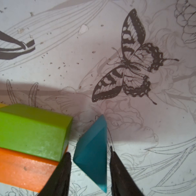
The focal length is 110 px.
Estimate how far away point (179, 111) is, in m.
0.12
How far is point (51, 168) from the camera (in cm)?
9.3
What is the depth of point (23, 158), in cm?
9.2
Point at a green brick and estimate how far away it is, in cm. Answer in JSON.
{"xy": [31, 131], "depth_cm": 9.0}
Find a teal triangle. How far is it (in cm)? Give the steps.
Location: (91, 153)
Edge pixels: (74, 153), (106, 153)
Size in pixels = 106 − 74 = 32 px
Actual size ≈ 2.8 cm
Depth = focal length × actual size ÷ size in pixels = 110 × 2.8 ÷ 32 = 9.6 cm
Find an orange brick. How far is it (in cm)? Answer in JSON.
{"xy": [20, 168], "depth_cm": 9.3}
